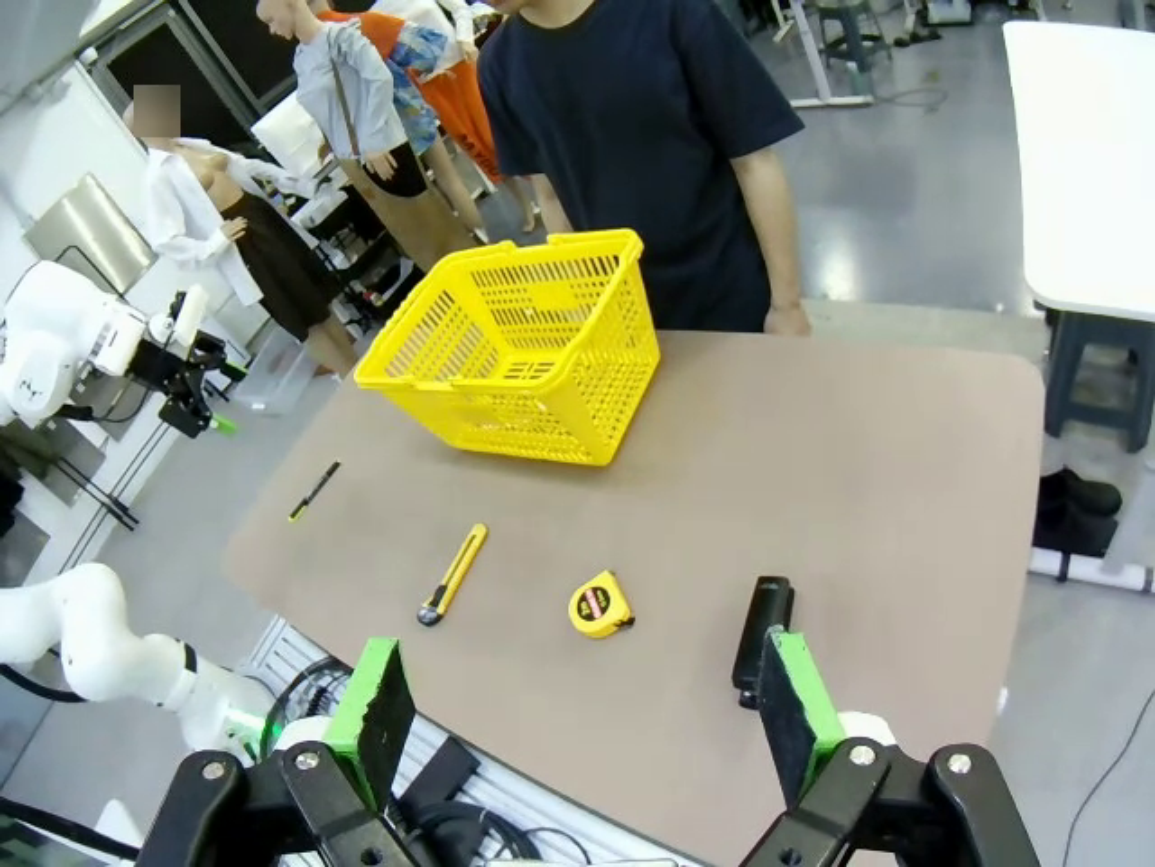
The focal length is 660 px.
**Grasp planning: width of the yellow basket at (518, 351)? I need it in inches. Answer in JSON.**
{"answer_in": 15.0}

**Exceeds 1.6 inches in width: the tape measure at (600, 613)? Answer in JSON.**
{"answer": true}

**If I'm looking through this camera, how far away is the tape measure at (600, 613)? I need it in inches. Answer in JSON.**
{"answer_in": 25.5}

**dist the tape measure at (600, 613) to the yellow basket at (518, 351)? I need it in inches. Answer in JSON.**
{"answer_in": 19.4}

